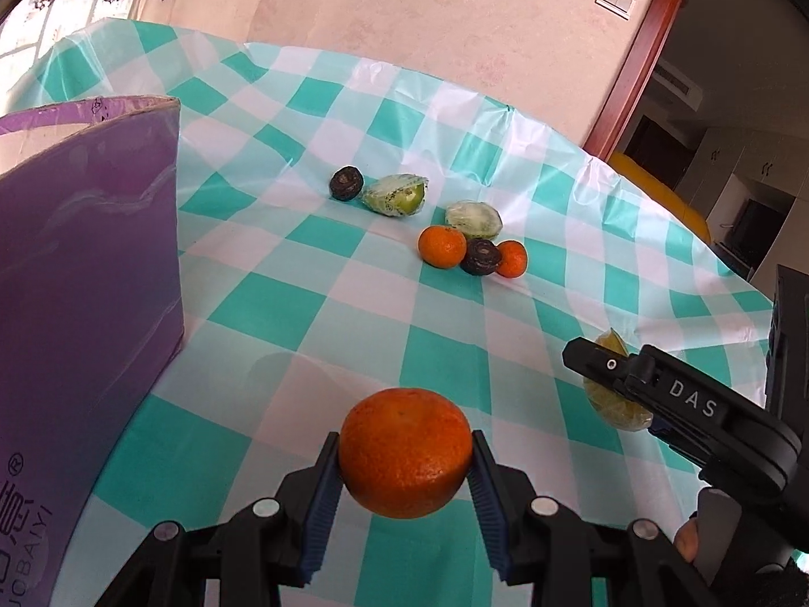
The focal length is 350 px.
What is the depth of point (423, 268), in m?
0.293
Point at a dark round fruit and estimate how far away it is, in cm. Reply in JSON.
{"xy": [347, 183], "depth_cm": 33.6}
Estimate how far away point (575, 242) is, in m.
0.395
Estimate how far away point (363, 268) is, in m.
0.261
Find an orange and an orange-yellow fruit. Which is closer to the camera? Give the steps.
Orange: at (403, 442), depth: about 9.8 cm
Orange-yellow fruit: at (514, 260), depth: about 31.9 cm
Compare the depths: 9.8 < 31.9
Closer to the camera: orange
